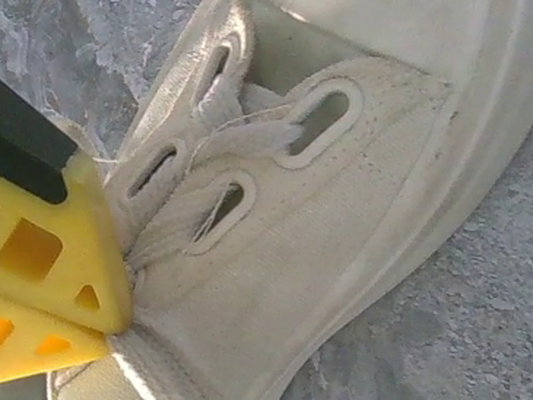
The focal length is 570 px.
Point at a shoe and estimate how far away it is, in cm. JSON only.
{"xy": [354, 82], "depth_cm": 12.5}
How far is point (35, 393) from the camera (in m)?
0.172
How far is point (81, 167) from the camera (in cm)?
10.9
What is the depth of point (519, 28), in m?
0.119
